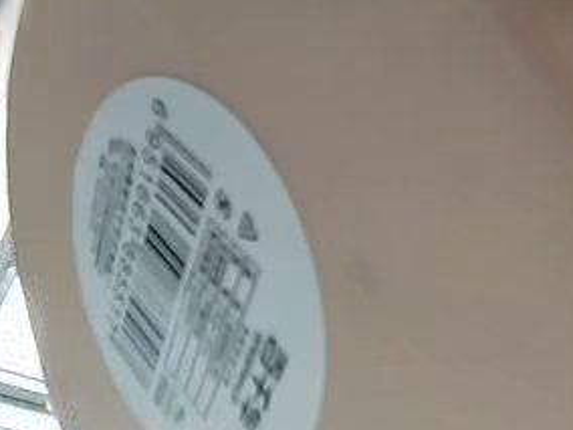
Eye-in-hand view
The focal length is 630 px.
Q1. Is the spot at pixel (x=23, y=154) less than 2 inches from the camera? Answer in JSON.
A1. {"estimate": false}

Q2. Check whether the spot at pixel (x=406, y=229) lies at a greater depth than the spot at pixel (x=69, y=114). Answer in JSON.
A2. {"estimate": false}

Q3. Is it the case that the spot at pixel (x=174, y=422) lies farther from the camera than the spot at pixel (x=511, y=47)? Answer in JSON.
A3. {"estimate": true}

